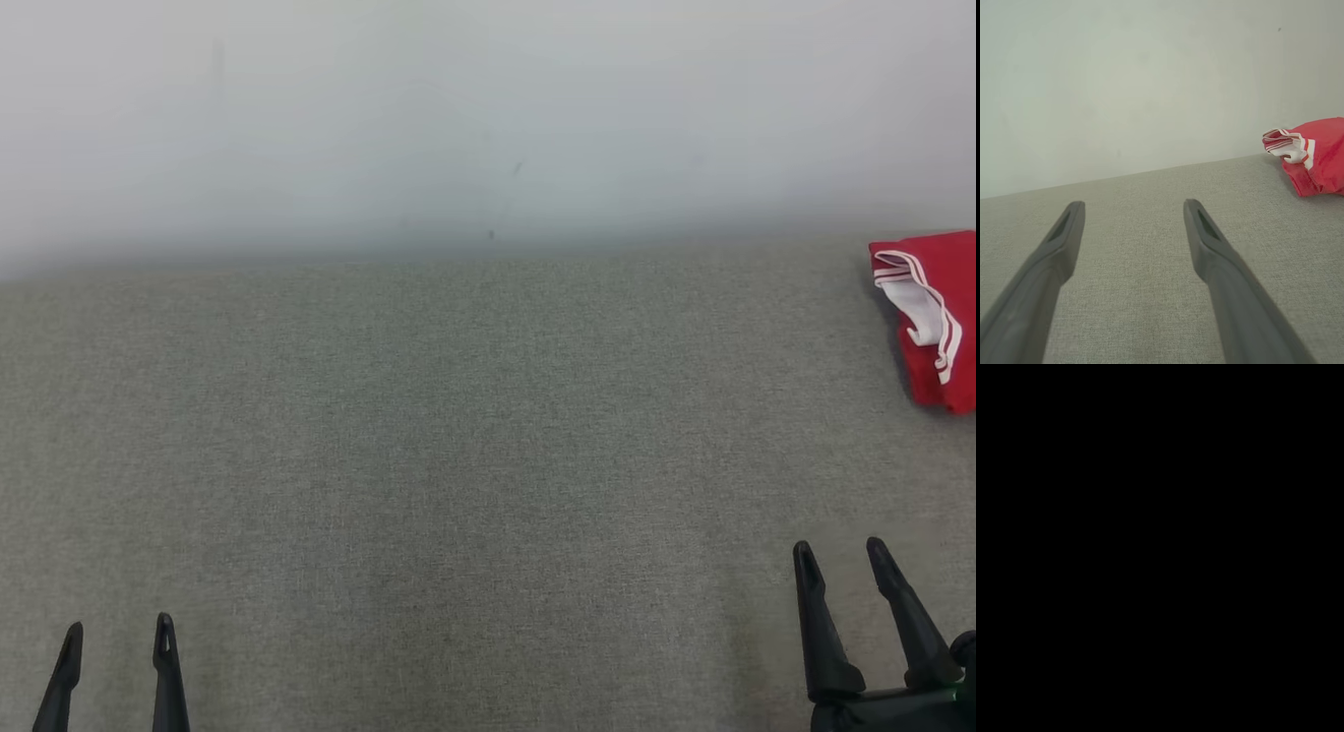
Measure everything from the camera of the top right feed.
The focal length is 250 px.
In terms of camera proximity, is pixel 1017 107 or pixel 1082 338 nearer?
pixel 1082 338

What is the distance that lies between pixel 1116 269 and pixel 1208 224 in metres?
0.171

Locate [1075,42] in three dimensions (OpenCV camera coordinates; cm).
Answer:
(-19.0, -30.5, 55.3)

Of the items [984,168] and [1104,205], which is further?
[984,168]

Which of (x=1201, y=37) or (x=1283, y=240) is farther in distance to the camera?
(x=1201, y=37)

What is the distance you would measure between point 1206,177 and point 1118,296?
0.800 ft

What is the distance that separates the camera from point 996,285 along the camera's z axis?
0.229 metres

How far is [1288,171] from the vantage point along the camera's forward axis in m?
0.333

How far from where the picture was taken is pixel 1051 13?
1.742ft

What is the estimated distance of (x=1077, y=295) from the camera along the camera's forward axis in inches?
8.36

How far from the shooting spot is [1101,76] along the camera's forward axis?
0.579 metres

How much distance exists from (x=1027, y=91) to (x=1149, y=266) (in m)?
0.558

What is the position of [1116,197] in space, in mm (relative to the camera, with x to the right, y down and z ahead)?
(-71, 24, 379)

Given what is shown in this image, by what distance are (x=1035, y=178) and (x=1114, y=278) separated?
21.62 inches

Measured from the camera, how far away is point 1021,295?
2.36 inches

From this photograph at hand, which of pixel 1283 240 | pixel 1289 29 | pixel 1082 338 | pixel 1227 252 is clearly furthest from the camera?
pixel 1289 29

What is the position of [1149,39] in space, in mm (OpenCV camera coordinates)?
(-26, -302, 551)

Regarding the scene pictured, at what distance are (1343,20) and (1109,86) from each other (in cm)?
49.8

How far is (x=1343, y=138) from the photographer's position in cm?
29.9

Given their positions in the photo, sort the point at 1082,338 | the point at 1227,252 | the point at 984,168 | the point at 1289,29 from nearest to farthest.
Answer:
the point at 1227,252 < the point at 1082,338 < the point at 1289,29 < the point at 984,168

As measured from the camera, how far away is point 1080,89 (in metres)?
0.590

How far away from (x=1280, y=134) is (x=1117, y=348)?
357 mm

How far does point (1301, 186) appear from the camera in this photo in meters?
0.305
